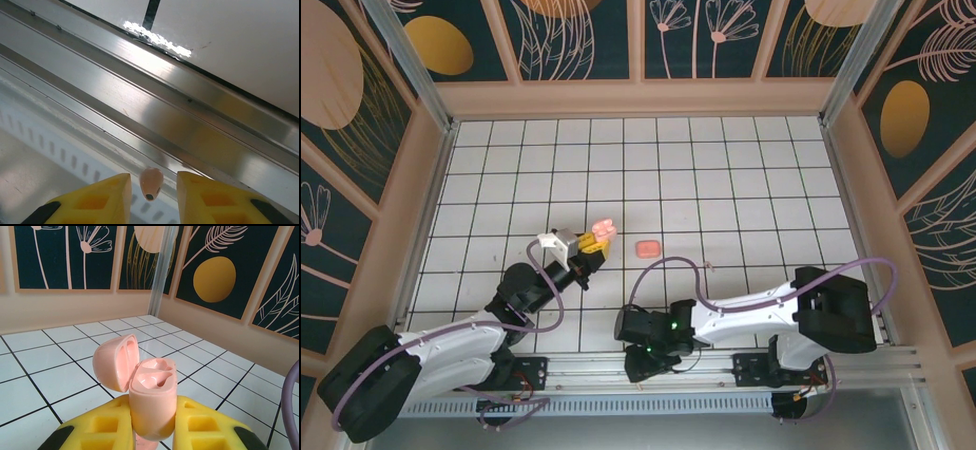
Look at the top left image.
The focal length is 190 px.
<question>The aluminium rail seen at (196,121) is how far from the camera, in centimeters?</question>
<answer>It's 8.4 centimeters away.</answer>
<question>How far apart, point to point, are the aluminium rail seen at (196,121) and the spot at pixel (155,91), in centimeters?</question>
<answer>The distance is about 2.3 centimeters.</answer>
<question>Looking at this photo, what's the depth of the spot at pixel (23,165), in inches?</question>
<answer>About 7.8 inches from the camera.</answer>
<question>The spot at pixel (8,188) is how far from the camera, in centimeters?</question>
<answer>I'd estimate 26.9 centimeters.</answer>
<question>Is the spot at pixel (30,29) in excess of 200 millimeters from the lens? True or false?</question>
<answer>False.</answer>
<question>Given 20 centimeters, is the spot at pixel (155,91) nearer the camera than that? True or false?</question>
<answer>True.</answer>
